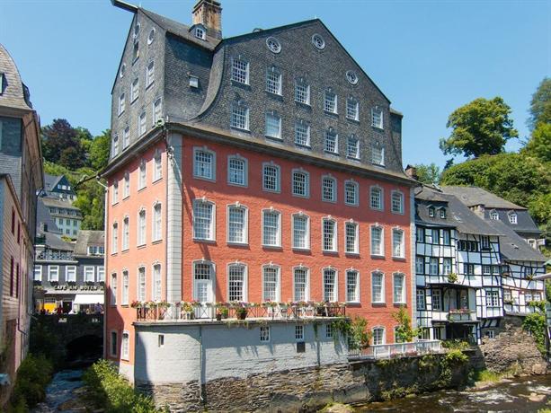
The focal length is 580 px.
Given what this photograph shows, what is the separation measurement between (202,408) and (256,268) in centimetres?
767

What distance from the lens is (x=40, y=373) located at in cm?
2783

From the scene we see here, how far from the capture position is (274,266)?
29.3 m

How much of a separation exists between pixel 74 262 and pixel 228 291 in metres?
35.2

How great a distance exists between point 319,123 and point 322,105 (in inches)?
47.8

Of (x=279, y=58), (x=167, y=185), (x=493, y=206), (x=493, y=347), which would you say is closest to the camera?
(x=167, y=185)

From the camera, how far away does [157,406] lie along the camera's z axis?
22609mm

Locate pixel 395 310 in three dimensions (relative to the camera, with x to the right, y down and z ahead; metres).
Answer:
(7.32, 6.31, 35.00)

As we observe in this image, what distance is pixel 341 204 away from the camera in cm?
3331

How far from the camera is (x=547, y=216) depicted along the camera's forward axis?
199 ft

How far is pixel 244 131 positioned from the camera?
2939cm

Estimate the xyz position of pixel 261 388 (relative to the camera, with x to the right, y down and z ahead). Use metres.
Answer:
(-0.63, 7.96, 25.20)

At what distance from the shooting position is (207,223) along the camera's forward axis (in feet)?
89.2

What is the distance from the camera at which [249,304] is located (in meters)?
26.4

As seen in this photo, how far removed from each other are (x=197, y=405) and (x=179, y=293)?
492 centimetres

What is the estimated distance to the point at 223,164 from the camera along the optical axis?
2811cm

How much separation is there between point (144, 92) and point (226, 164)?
6.58 metres

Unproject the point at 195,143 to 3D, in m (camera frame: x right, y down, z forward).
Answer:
(-3.78, -2.99, 27.22)

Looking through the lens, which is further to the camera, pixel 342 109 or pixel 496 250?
pixel 496 250

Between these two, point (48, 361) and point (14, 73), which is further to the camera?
point (48, 361)

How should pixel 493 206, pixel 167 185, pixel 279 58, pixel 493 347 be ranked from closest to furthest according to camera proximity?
pixel 167 185, pixel 279 58, pixel 493 347, pixel 493 206

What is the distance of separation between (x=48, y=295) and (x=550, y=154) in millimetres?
59664
